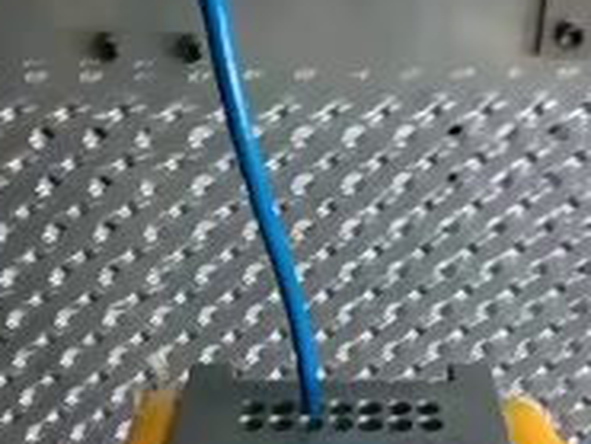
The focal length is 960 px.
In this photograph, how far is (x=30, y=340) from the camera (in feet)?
1.36

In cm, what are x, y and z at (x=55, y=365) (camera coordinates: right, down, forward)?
(-10.4, 6.3, 42.0)

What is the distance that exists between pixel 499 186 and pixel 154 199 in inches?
5.49

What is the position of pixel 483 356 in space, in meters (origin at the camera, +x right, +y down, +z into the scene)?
(0.084, 0.060, 0.423)

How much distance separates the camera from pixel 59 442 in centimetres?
43.8

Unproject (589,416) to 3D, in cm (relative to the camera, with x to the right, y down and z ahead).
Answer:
(13.7, 9.0, 43.8)

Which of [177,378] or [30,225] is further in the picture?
[177,378]

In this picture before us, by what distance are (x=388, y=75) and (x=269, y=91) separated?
0.148ft

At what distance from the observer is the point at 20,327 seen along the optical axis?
1.351 feet

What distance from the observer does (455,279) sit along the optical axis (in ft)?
1.33

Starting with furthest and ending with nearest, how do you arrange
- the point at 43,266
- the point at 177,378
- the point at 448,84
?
the point at 177,378 → the point at 43,266 → the point at 448,84

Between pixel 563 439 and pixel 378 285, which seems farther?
pixel 563 439

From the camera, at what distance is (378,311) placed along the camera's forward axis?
412 millimetres

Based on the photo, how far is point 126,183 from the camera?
1.260 ft

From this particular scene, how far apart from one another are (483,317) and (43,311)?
18.9 cm

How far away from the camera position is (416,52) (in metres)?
0.36

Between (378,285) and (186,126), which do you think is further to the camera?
(378,285)

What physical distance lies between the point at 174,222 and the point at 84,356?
7.7cm

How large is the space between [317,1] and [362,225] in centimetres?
9.3

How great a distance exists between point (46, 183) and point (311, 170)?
10.5 cm

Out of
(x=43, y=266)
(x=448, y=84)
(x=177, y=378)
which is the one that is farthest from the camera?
(x=177, y=378)

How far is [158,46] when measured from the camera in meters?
0.36

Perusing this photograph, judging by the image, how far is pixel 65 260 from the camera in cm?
39.8
